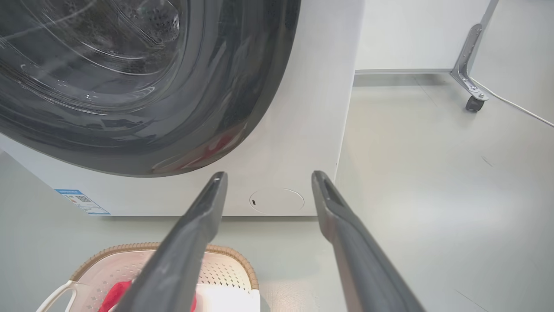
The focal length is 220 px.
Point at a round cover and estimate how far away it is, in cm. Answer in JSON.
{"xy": [277, 201], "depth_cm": 46.3}
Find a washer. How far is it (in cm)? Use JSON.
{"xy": [294, 130], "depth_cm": 32.8}
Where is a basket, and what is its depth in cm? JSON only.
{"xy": [225, 273], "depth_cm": 38.3}
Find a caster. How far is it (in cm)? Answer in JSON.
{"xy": [474, 103], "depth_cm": 73.6}
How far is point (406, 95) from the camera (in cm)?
87.4
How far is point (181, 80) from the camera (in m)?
0.274
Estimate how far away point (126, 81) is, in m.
0.307
